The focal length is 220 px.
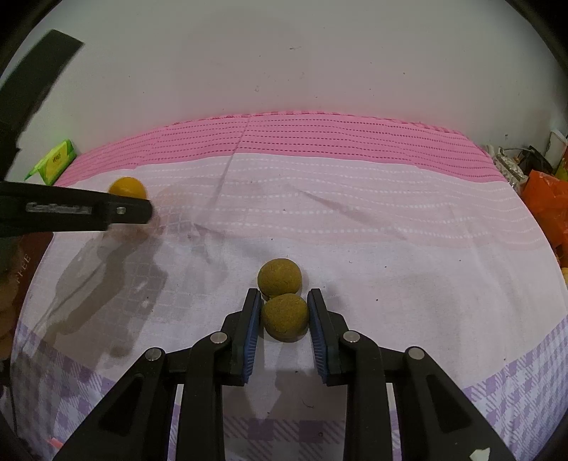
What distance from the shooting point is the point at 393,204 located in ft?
0.604

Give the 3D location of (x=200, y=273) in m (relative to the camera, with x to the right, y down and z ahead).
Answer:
(-0.055, 0.022, 0.138)

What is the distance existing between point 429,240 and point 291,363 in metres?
0.147

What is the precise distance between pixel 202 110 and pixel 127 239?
10.94 inches

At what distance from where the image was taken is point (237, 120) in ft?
1.013

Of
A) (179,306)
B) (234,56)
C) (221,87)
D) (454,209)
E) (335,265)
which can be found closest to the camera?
(179,306)

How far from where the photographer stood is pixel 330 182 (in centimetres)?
20.1

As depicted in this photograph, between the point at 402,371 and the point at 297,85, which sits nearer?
the point at 402,371

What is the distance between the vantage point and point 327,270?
142 mm

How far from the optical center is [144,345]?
104 mm

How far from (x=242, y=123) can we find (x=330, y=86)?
16.0cm

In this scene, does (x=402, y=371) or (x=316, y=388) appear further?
(x=316, y=388)

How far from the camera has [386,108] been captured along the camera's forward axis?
0.311 metres

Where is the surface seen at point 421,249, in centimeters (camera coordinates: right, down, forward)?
(11.2, 0.7, 15.1)

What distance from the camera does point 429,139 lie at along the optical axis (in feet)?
0.916

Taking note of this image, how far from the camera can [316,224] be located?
0.548 feet

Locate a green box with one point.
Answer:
[53, 161]

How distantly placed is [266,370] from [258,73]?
382 millimetres
